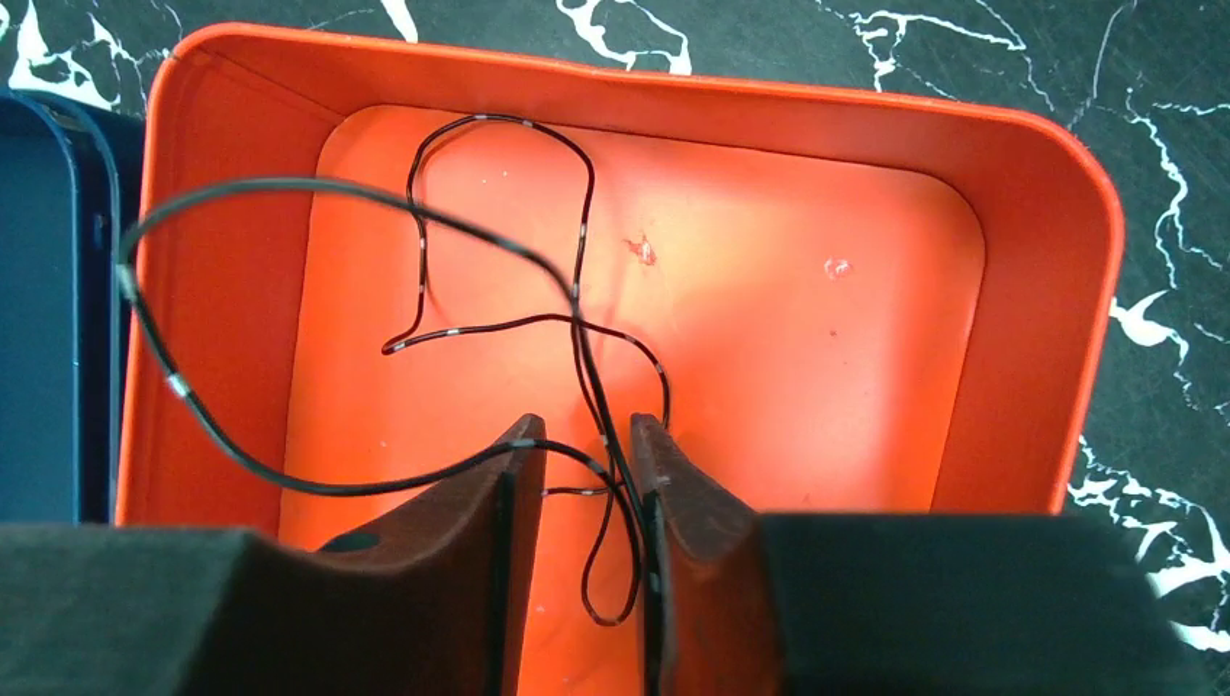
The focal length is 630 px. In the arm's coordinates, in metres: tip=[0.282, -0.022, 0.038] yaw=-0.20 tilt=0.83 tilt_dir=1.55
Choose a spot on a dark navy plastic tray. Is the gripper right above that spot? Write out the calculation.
Dark navy plastic tray: pixel (44, 290)
Spot straight below the gripper: (603, 412)
Gap right in the picture ≈ -0.183 m
Gap up in the picture ≈ 0.036 m
Picture right, in the arm's axes = (cos(yaw), sin(yaw)) = (cos(-0.20), sin(-0.20)) = (0.980, -0.199)
Picture up, in the arm's axes = (-sin(yaw), cos(yaw)) = (0.199, 0.980)
Move = gap right · picture right + gap up · picture up = -0.183 · (0.980, -0.199) + 0.036 · (0.199, 0.980) = (-0.172, 0.072) m
Goal = tip + move = (0.282, -0.022) + (-0.172, 0.072) = (0.110, 0.050) m
Length of the move = √((-0.172)² + 0.072²) = 0.186 m
Lined up (within 0.02 m)? 0.186 ≥ 0.02, so no
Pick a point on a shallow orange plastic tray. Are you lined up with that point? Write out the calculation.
Shallow orange plastic tray: pixel (900, 131)
Spot straight below the gripper: (603, 412)
Gap right in the picture ≈ 0.067 m
Gap up in the picture ≈ 0.062 m
Picture right, in the arm's axes = (cos(yaw), sin(yaw)) = (cos(-0.20), sin(-0.20)) = (0.980, -0.199)
Picture up, in the arm's axes = (-sin(yaw), cos(yaw)) = (0.199, 0.980)
Move = gap right · picture right + gap up · picture up = 0.067 · (0.980, -0.199) + 0.062 · (0.199, 0.980) = (0.078, 0.047) m
Goal = tip + move = (0.282, -0.022) + (0.078, 0.047) = (0.360, 0.025) m
Length of the move = √(0.078² + 0.047²) = 0.091 m
Lined up (within 0.02 m)? 0.091 ≥ 0.02, so no
